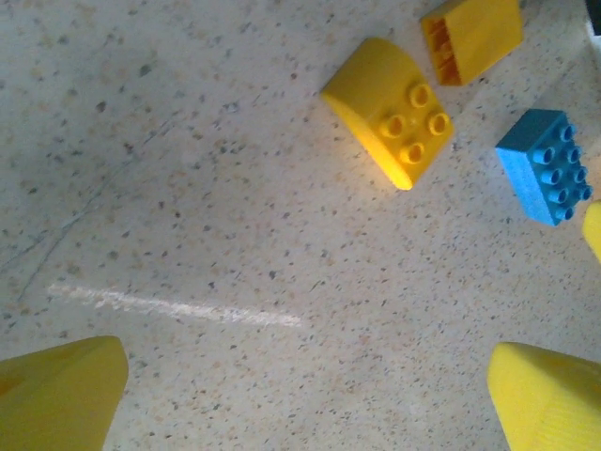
- After rotating the frame by 180°, which direction from the blue brick seen at (539, 152), left or right, would you look to find the yellow-orange lego brick seen at (380, 94)?
= right
- An arrow in the image starts at the blue brick seen at (539, 152) and ends at the yellow-orange lego brick seen at (380, 94). Ignoring vertical movement, which way does it point, left or right?
= left
